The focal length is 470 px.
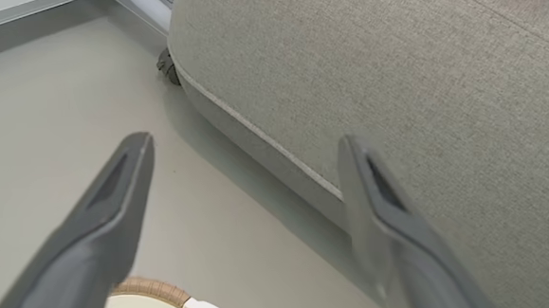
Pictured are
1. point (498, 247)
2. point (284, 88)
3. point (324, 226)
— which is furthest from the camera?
point (324, 226)

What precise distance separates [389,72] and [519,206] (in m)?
0.14

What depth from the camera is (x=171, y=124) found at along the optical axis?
1.995 ft

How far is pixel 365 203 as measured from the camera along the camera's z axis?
3.46 inches

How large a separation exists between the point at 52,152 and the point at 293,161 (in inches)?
11.37

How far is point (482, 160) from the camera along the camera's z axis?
354 mm

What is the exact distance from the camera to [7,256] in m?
0.44

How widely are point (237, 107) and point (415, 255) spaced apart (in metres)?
0.41

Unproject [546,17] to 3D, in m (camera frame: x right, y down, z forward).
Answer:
(0.187, -0.094, 0.325)

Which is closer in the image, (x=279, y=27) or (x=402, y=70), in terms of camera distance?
(x=402, y=70)

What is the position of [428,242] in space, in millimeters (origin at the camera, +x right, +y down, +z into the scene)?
(24, 14, 77)

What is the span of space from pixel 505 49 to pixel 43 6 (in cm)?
56.7

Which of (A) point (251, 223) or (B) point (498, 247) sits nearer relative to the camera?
(B) point (498, 247)

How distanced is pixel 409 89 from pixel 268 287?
26.1 centimetres

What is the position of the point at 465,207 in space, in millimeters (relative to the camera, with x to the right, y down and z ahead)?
(149, 41, 379)

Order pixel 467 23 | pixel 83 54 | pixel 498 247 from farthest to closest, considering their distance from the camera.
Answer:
1. pixel 83 54
2. pixel 498 247
3. pixel 467 23

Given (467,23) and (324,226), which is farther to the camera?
(324,226)

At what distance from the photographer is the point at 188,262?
49.0cm

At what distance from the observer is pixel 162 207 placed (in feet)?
1.72

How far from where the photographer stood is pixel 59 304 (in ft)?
0.21

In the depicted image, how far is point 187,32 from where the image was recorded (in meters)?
0.48

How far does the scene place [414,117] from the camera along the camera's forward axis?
366mm

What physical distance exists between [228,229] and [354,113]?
218 millimetres
